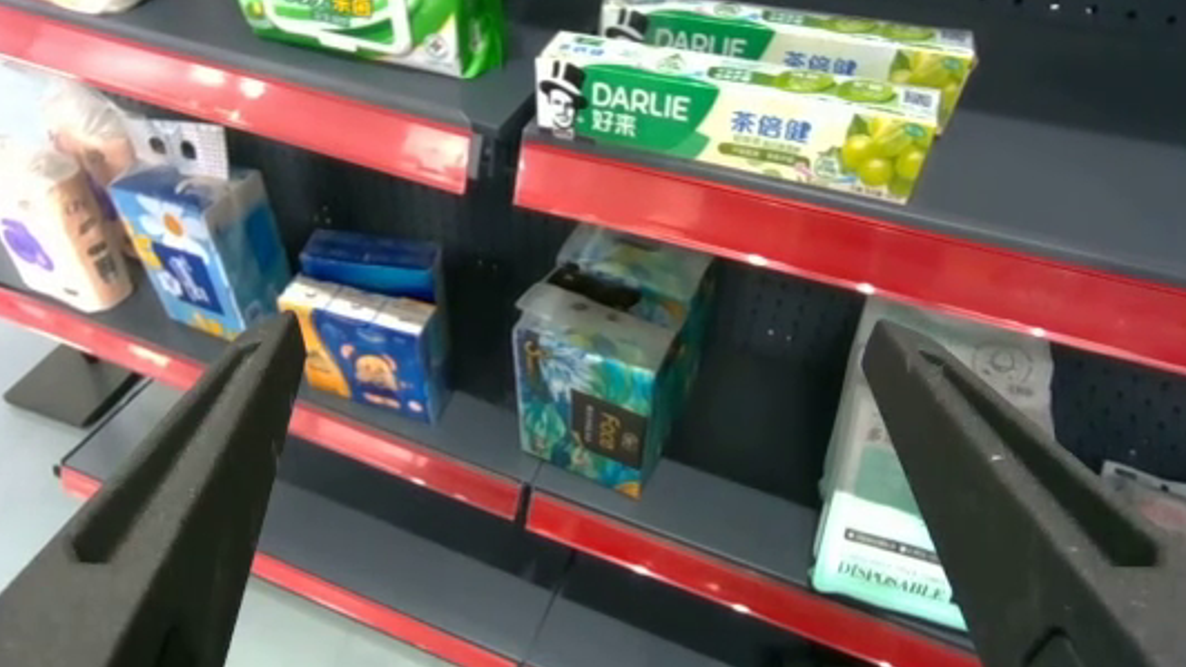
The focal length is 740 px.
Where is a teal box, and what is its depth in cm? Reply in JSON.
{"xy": [201, 221], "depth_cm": 67.0}
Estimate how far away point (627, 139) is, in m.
0.412
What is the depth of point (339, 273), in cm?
68.8
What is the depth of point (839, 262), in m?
0.388
